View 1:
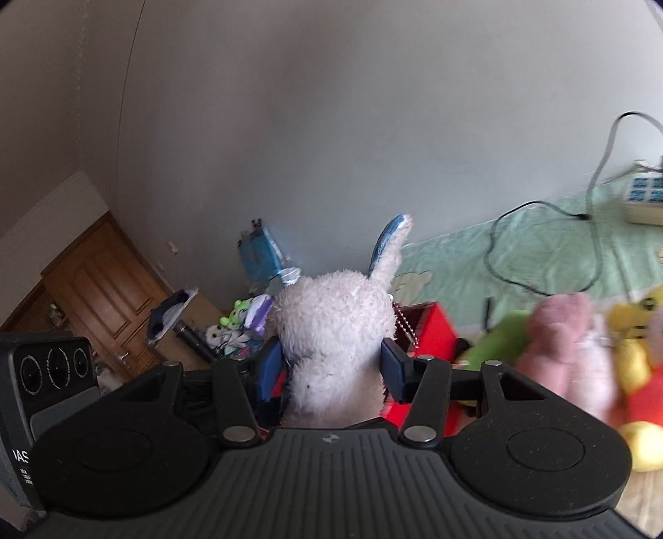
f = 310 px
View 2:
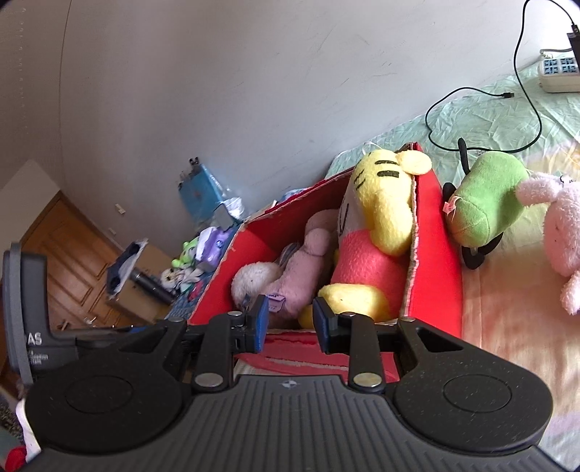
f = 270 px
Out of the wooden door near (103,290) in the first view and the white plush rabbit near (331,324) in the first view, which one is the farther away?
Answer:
wooden door
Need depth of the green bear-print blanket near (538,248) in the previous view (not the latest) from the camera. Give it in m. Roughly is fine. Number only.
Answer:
0.42
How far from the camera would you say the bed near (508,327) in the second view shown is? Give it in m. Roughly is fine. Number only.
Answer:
0.17
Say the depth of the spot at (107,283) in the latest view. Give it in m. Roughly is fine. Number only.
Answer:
1.06
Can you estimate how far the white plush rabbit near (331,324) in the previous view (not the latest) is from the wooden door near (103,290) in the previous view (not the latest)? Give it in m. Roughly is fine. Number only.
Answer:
2.78
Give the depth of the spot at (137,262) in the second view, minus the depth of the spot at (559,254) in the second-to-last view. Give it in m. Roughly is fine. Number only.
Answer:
0.74
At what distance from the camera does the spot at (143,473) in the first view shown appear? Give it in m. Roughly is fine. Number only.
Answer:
0.04
